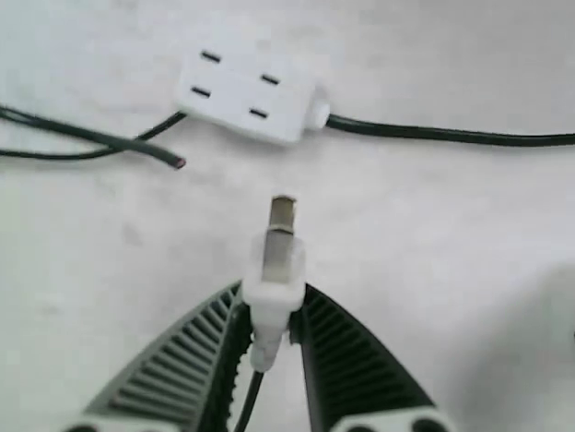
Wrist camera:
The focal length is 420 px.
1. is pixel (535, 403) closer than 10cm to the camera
No
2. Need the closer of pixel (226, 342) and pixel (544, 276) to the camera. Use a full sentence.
Pixel (226, 342) and pixel (544, 276) differ in depth, and the closer of them is pixel (226, 342).
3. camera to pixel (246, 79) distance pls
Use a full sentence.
From the viewpoint of this photo, pixel (246, 79) is 18cm away.
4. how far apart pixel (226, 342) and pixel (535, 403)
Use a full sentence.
The 3D distance between pixel (226, 342) and pixel (535, 403) comes to 20cm.
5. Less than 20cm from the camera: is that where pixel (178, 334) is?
Yes
